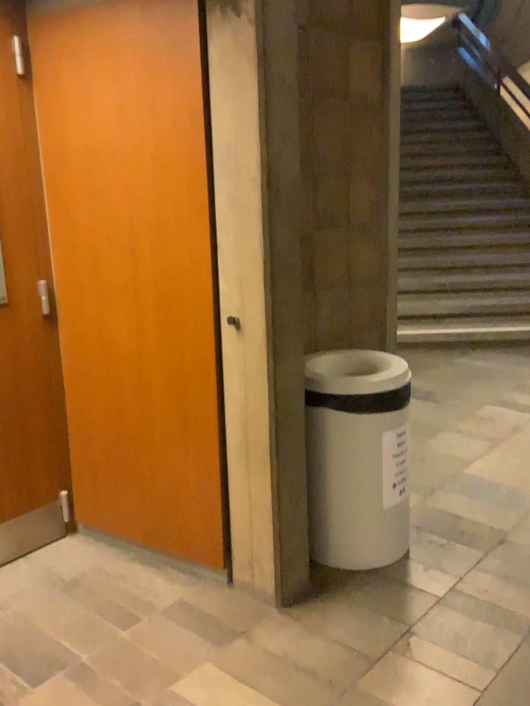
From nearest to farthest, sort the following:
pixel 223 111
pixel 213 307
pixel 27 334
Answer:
pixel 223 111, pixel 213 307, pixel 27 334

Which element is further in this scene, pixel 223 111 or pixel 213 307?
pixel 213 307

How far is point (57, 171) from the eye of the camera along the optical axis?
8.51ft

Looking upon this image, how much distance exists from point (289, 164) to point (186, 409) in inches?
36.3

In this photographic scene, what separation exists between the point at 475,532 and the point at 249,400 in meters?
1.20

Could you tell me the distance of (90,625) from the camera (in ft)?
7.84

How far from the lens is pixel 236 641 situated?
7.51 ft

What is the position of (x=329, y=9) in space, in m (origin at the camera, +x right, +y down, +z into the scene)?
(0.25, -1.34, 2.72)

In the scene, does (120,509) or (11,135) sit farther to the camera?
(120,509)

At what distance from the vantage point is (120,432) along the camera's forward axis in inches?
106

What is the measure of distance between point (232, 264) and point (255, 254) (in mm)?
115

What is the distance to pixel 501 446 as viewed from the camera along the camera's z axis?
3.75 metres

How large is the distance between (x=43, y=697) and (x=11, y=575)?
702 millimetres

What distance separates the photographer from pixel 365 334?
3.26 metres

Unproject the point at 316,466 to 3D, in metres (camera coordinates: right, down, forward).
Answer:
(0.18, 0.40, 2.55)

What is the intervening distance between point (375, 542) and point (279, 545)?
1.41 feet

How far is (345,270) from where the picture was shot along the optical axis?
3.11 m

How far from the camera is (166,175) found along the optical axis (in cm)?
233

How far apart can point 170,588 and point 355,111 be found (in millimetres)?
2037

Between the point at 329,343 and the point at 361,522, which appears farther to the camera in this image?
the point at 329,343

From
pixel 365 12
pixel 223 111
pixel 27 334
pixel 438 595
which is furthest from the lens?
pixel 365 12

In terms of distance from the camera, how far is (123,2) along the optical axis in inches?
88.8

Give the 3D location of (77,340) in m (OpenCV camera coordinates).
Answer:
(-0.72, -0.05, 2.72)
